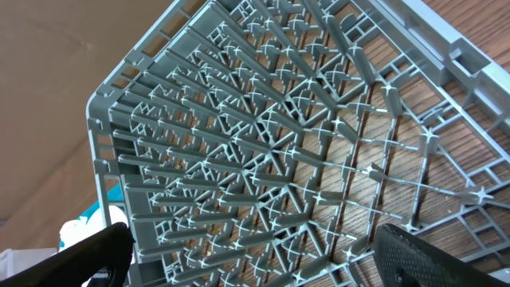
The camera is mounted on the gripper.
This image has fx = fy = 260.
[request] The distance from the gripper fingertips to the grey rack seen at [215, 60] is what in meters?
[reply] Around 0.37 meters.
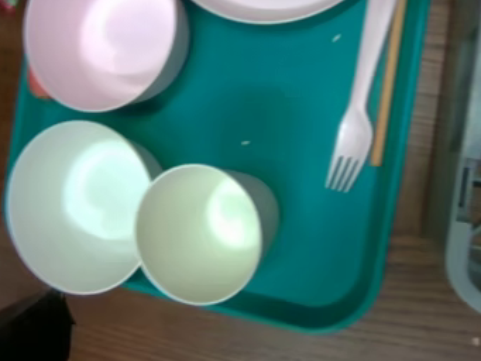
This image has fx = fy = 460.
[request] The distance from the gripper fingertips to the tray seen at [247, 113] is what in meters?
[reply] Around 0.25 meters.
